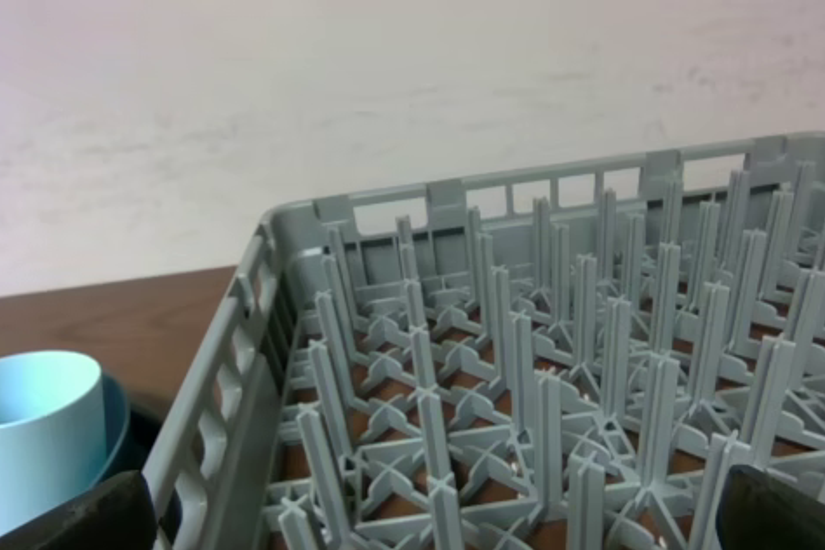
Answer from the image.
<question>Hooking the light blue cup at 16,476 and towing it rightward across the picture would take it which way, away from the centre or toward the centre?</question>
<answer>Toward the centre.</answer>
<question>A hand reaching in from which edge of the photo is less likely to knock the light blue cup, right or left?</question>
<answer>Right.</answer>
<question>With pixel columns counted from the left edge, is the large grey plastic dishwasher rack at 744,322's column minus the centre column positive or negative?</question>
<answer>Positive.</answer>
